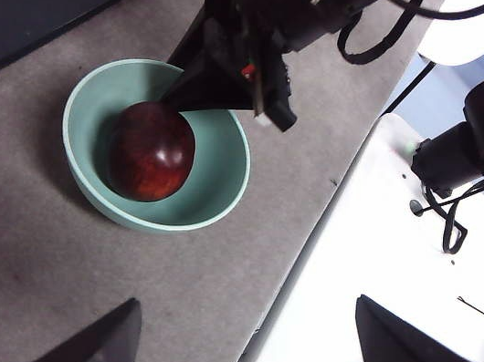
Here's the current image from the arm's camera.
tcp to the bowl at x=225, y=185 along the approach axis, how far

I'd say 0.175 meters.

Is the bowl at x=225, y=185 to your left, gripper-wise?

yes

